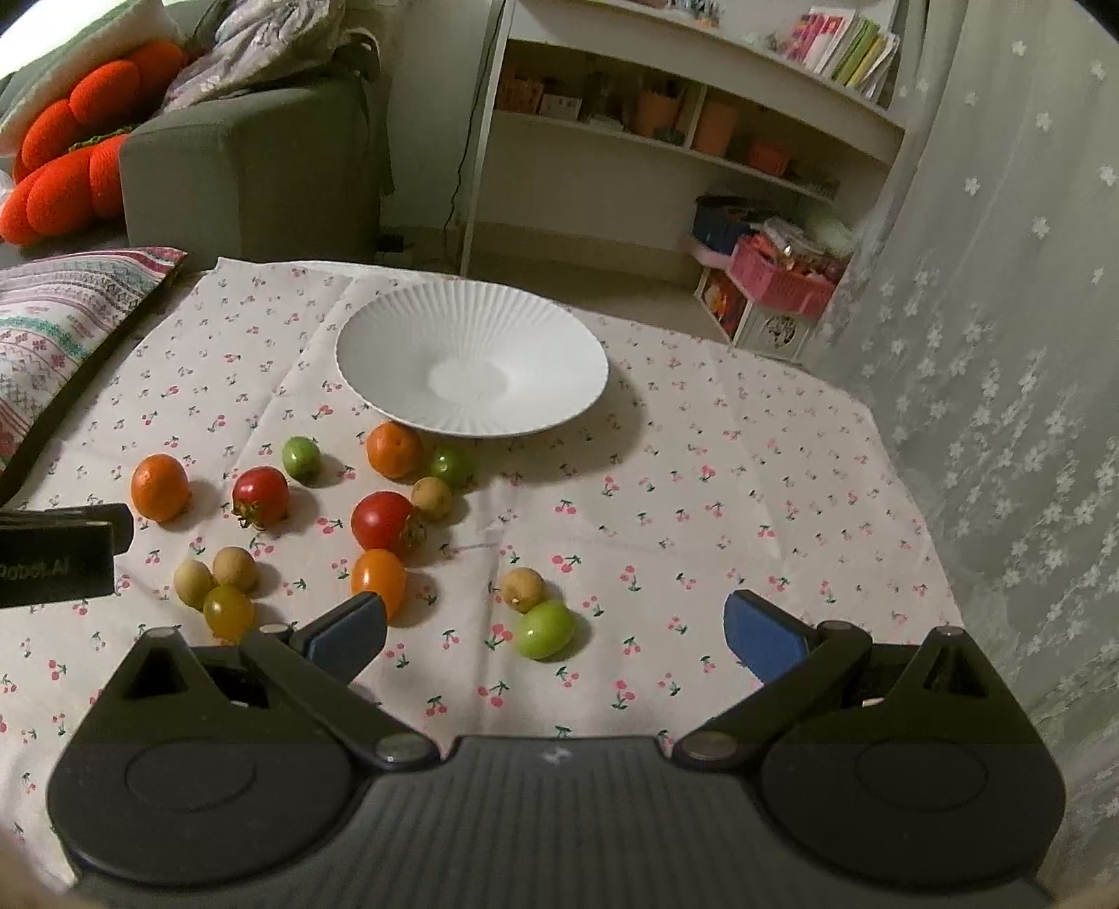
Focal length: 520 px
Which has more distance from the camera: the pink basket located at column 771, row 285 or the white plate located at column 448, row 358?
My answer is the pink basket.

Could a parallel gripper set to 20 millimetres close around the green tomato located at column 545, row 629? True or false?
false

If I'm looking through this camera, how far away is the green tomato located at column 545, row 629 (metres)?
It's 0.264 metres away.

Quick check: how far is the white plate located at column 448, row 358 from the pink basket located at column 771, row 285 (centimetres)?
The distance is about 98.5 centimetres.

